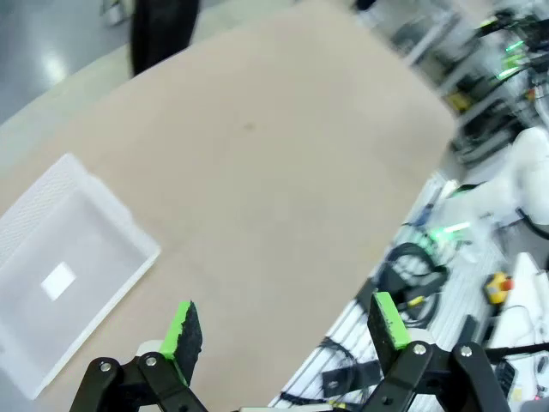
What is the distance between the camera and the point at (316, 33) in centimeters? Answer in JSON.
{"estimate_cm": 73.1}
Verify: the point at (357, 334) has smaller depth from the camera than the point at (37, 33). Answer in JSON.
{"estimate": true}
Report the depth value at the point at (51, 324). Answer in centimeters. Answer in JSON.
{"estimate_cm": 35.9}
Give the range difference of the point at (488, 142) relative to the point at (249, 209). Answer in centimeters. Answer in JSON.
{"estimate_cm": 126.8}
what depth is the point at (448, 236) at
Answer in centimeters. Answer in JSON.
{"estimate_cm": 79.8}
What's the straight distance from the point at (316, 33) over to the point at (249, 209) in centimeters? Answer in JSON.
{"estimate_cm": 53.6}
